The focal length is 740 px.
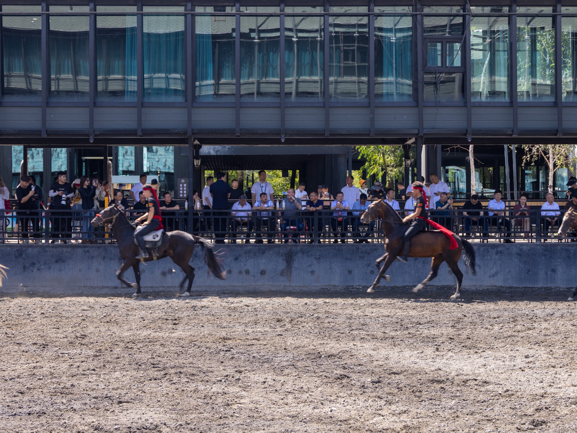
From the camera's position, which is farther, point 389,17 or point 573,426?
point 389,17

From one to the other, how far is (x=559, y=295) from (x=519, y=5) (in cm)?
798

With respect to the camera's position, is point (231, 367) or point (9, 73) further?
point (9, 73)

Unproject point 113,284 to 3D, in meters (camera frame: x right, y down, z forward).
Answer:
(-4.02, 1.57, 17.20)

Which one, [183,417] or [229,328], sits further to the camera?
[229,328]

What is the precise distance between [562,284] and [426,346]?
8.48 meters

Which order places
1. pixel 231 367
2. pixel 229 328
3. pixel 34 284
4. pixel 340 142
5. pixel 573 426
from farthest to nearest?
1. pixel 340 142
2. pixel 34 284
3. pixel 229 328
4. pixel 231 367
5. pixel 573 426

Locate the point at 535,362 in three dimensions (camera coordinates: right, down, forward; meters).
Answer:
(2.96, 1.75, 8.84)

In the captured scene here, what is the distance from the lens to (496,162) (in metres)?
41.4

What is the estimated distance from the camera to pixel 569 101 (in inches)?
758

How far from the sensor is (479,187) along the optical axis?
136 feet

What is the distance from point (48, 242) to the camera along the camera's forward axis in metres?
17.5

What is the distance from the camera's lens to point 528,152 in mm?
40257

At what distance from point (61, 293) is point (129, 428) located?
34.1ft

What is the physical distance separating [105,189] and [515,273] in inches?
410

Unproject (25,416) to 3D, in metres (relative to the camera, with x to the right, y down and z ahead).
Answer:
(-2.41, 1.83, 6.86)

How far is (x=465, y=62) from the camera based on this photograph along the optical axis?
1914 centimetres

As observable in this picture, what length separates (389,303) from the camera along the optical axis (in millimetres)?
14172

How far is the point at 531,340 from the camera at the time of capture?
1023 cm

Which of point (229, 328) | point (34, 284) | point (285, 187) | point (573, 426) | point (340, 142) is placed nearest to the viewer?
point (573, 426)

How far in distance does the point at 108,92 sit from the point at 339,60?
5.99 m

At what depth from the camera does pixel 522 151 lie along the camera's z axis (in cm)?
4284

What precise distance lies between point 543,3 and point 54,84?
12.7 m
